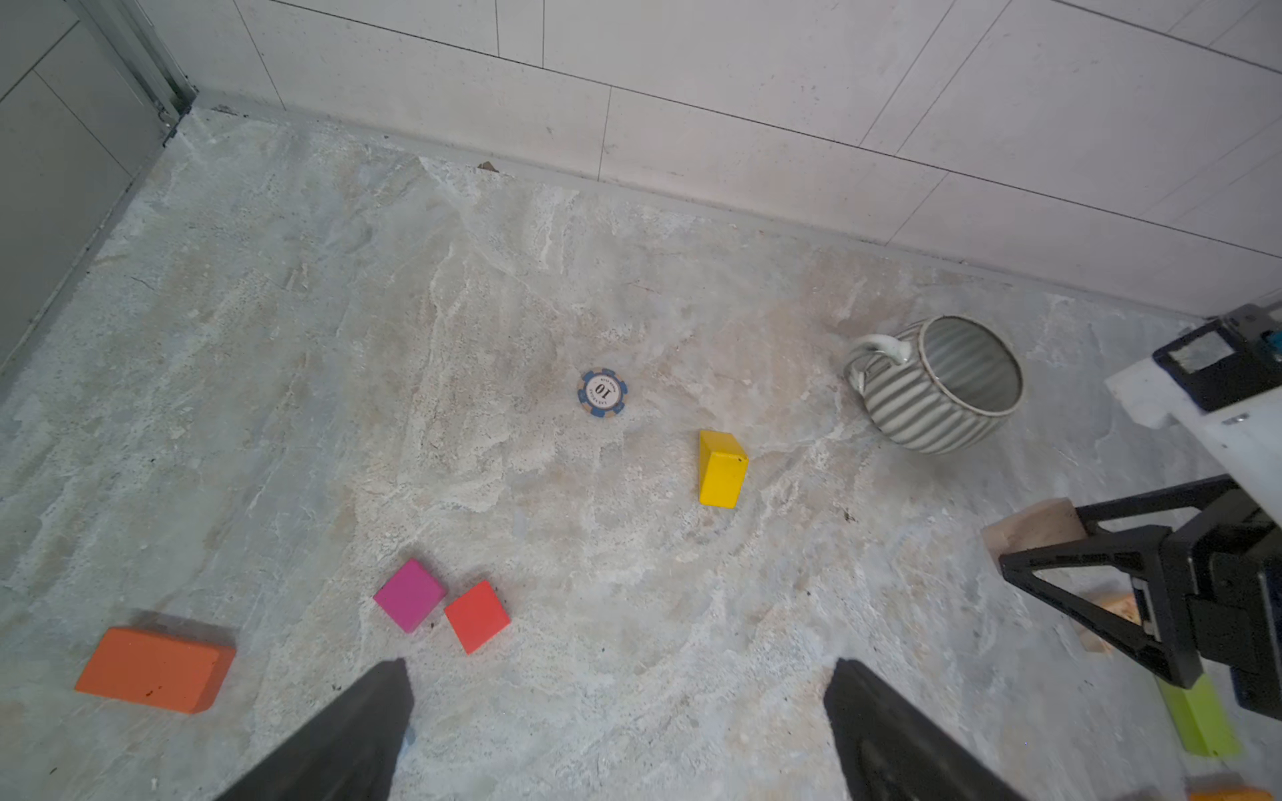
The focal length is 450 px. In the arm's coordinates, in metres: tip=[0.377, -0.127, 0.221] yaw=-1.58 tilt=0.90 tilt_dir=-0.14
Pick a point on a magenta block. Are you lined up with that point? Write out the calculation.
Magenta block: at (411, 593)
Where the gripper would land if lowered straight down: (556, 658)
Gap right in the picture ≈ -0.090 m
Gap up in the picture ≈ 0.035 m
Picture right, in the arm's axes = (cos(yaw), sin(yaw)) = (cos(-1.58), sin(-1.58)) = (-0.009, -1.000)
Picture up, in the arm's axes = (-sin(yaw), cos(yaw)) = (1.000, -0.009)
Move = gap right · picture right + gap up · picture up = -0.090 · (-0.009, -1.000) + 0.035 · (1.000, -0.009) = (0.036, 0.090) m
New position = tip + move = (0.377, -0.127) + (0.036, 0.090) = (0.413, -0.037) m
Distance to move = √(0.036² + 0.090²) = 0.097 m
Lined up (within 0.02 m)? 0.097 ≥ 0.02, so no
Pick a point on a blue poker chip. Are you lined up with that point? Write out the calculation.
Blue poker chip: at (603, 390)
Where the gripper would land if lowered straight down: (556, 658)
Gap right in the picture ≈ 0.027 m
Gap up in the picture ≈ 0.181 m
Picture right, in the arm's axes = (cos(yaw), sin(yaw)) = (cos(-1.58), sin(-1.58)) = (-0.009, -1.000)
Picture up, in the arm's axes = (-sin(yaw), cos(yaw)) = (1.000, -0.009)
Move = gap right · picture right + gap up · picture up = 0.027 · (-0.009, -1.000) + 0.181 · (1.000, -0.009) = (0.181, -0.029) m
New position = tip + move = (0.377, -0.127) + (0.181, -0.029) = (0.558, -0.156) m
Distance to move = √(0.181² + (-0.029)²) = 0.183 m
Lined up (within 0.02 m)? 0.183 ≥ 0.02, so no
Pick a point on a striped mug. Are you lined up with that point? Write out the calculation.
Striped mug: at (955, 410)
Where the gripper would land if lowered straight down: (556, 658)
Gap right in the picture ≈ 0.276 m
Gap up in the picture ≈ 0.151 m
Picture right, in the arm's axes = (cos(yaw), sin(yaw)) = (cos(-1.58), sin(-1.58)) = (-0.009, -1.000)
Picture up, in the arm's axes = (-sin(yaw), cos(yaw)) = (1.000, -0.009)
Move = gap right · picture right + gap up · picture up = 0.276 · (-0.009, -1.000) + 0.151 · (1.000, -0.009) = (0.149, -0.277) m
New position = tip + move = (0.377, -0.127) + (0.149, -0.277) = (0.526, -0.404) m
Distance to move = √(0.149² + (-0.277)²) = 0.315 m
Lined up (within 0.02 m)? 0.315 ≥ 0.02, so no
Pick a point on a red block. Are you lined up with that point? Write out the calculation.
Red block: at (149, 669)
Where the gripper would land if lowered straight down: (556, 658)
Gap right in the picture ≈ -0.220 m
Gap up in the picture ≈ -0.002 m
Picture right, in the arm's axes = (cos(yaw), sin(yaw)) = (cos(-1.58), sin(-1.58)) = (-0.009, -1.000)
Picture up, in the arm's axes = (-sin(yaw), cos(yaw)) = (1.000, -0.009)
Move = gap right · picture right + gap up · picture up = -0.220 · (-0.009, -1.000) + (-0.002) · (1.000, -0.009) = (0.000, 0.220) m
New position = tip + move = (0.377, -0.127) + (0.000, 0.220) = (0.377, 0.093) m
Distance to move = √(0.000² + 0.220²) = 0.220 m
Lined up (within 0.02 m)? 0.220 ≥ 0.02, so no
